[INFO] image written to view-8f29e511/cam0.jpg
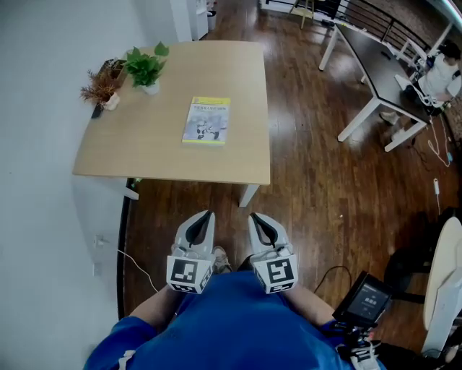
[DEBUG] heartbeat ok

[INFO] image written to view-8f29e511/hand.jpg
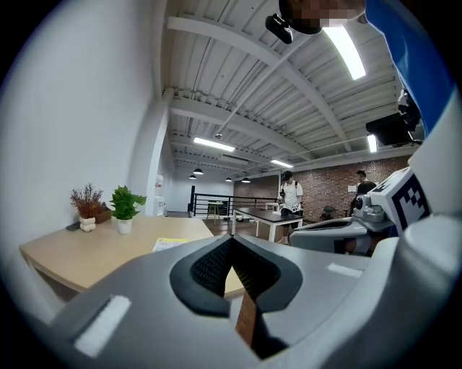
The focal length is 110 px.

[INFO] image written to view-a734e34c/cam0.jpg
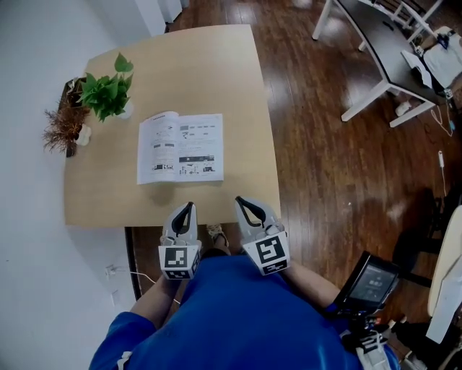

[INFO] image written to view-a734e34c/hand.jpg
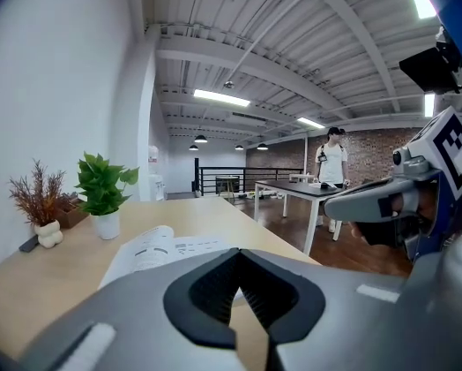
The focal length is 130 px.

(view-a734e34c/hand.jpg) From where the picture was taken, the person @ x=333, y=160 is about 1.6 metres away.
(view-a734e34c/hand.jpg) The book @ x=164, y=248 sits 0.3 metres from the camera.
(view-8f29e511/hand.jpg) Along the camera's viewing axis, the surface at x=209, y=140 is 2.8 metres out.
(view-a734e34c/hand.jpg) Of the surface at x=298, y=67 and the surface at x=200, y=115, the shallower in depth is the surface at x=298, y=67.
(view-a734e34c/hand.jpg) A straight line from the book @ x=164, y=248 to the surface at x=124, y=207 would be 0.7 metres long.
